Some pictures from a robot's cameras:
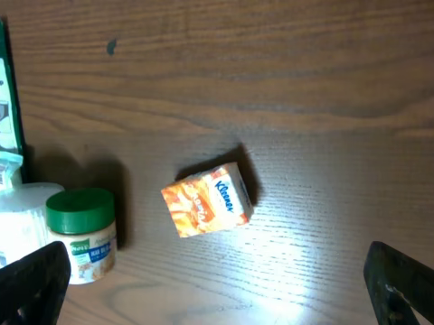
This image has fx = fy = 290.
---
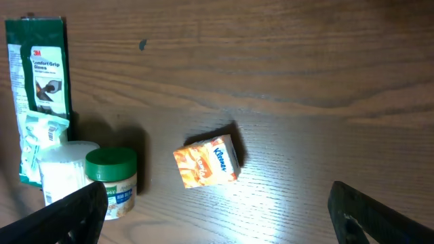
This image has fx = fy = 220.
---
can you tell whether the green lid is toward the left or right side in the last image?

left

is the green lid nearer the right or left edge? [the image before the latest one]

left

